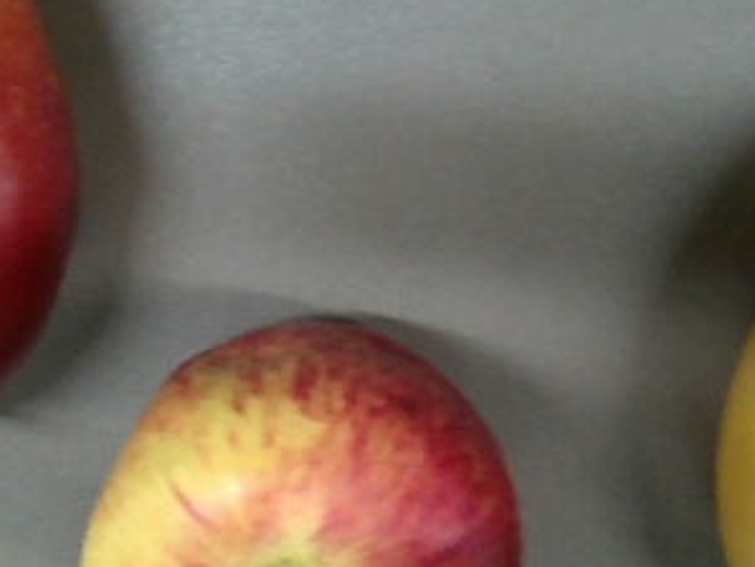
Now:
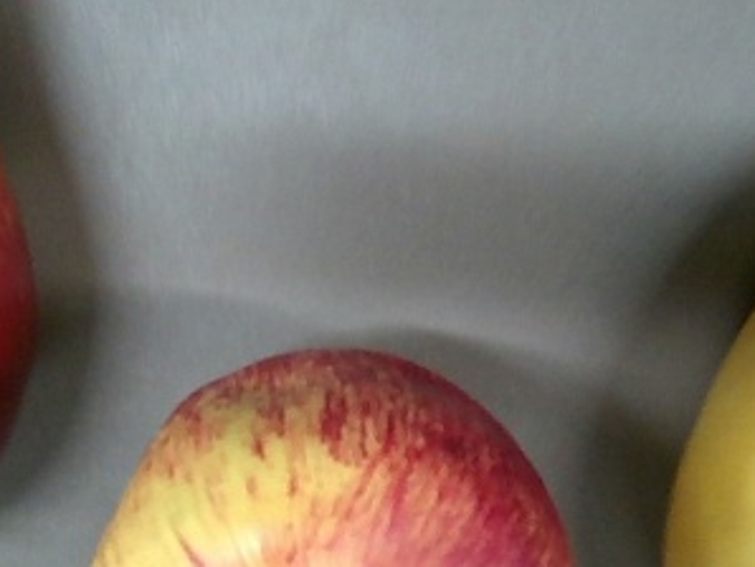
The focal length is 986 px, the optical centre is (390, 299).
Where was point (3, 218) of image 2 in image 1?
[48, 82]
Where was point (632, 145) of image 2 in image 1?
[700, 32]
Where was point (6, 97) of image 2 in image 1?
out of view
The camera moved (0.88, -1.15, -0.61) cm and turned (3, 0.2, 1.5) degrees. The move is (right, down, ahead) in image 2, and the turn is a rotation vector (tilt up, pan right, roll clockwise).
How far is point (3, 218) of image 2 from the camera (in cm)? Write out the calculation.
Same point in image 1: (48, 82)
Lens distortion: small
Corrected for the turn = (48, 82) rotated by (-3, -0.2, -1.5) degrees = (43, 144)
Shift in y = 144 - 218 = -74 px
Pixels from centre = 144 - 299 = -155 px
Depth = (focal length × move down - pixels from centre × move ahead) / shift = (986 × (-1.15) - (-155) × (-0.61)) / (-74) = (-1133.9 - 94.55) / (-74) = -1228.45 / (-74) = 16.6 cm
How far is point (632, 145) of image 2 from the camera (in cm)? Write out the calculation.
Same point in image 1: (700, 32)
Lens distortion: small
Corrected for the turn = (700, 32) rotated by (-3, -0.2, -1.5) degrees = (686, 79)
Shift in y = 79 - 145 = -66 px
Pixels from centre = 79 - 299 = -220 px
Depth = (focal length × move down - pixels from centre × move ahead) / shift = (986 × (-1.15) - (-220) × (-0.61)) / (-66) = (-1133.9 - 134.2) / (-66) = -1268.1 / (-66) = 19.2 cm
